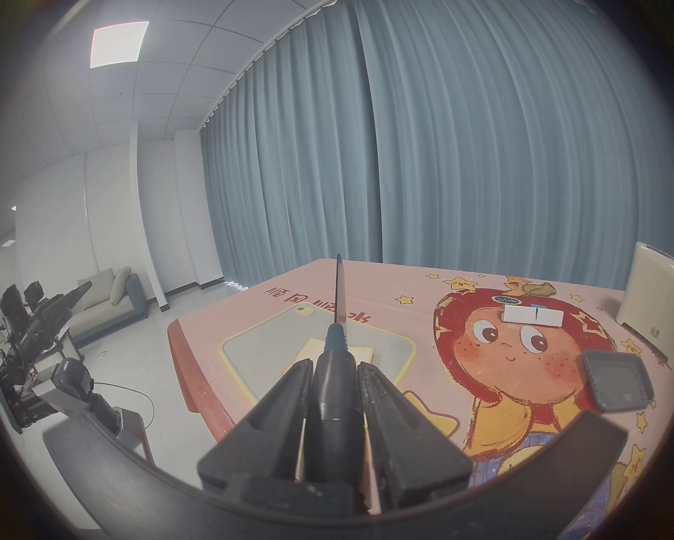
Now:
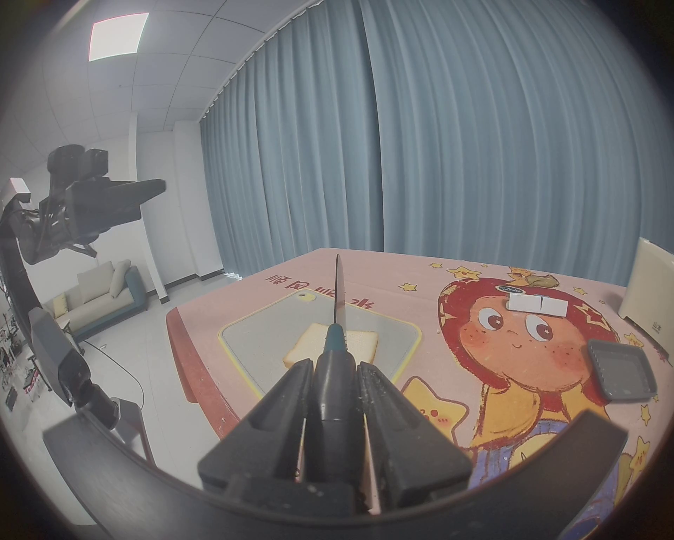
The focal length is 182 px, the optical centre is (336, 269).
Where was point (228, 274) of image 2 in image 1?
[227, 283]
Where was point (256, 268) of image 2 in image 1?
[256, 277]
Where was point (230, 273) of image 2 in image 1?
[230, 282]
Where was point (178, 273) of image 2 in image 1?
[178, 281]
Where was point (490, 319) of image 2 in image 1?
[484, 331]
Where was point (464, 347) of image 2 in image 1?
[458, 361]
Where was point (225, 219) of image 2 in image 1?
[225, 227]
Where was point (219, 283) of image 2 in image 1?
[219, 293]
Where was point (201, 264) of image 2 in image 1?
[201, 273]
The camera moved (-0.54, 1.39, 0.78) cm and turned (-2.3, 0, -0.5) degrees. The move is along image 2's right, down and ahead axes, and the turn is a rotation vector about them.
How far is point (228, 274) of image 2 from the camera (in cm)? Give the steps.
Same point in image 1: (227, 283)
Lens distortion: too large to triangulate
Estimated depth ≈ 299.2 cm
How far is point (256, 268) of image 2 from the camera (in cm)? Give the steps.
Same point in image 1: (256, 277)
Lens distortion: small
Corrected for the turn = (256, 277) rotated by (2.3, 0, 0.5) degrees = (256, 269)
Shift in y = 269 − 268 = 1 px, too small to triangulate
Estimated depth ≈ 221.1 cm
